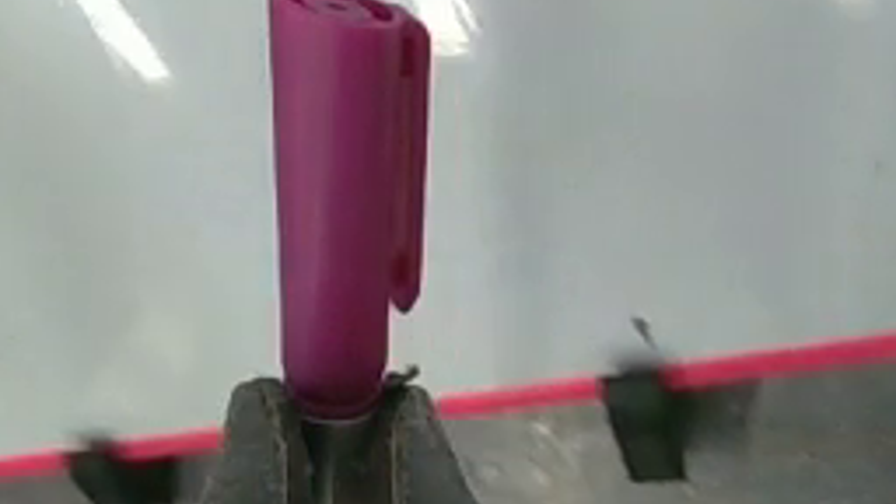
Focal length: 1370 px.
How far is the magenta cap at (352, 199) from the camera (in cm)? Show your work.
Actual span ≈ 1.4 cm
Opposite edges: (278, 199), (425, 199)
Span in the image = 425 - 278 = 147 px
Depth = focal length · actual span / span in the image = 1370 · 1.4 / 147 = 13.0 cm
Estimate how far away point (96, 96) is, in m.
0.30
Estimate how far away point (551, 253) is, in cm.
28.7
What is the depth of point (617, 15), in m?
0.25
